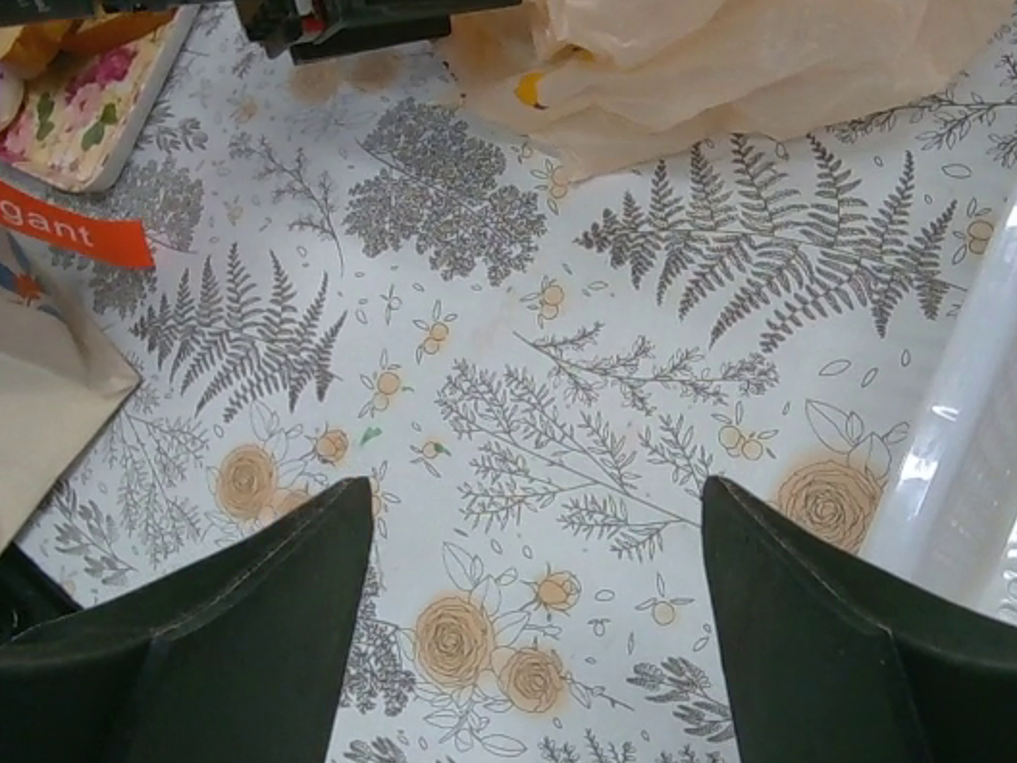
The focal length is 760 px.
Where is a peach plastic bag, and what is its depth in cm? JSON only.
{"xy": [653, 41], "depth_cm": 27.4}
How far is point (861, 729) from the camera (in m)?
0.075
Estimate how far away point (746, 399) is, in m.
0.312
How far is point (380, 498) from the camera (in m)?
0.368
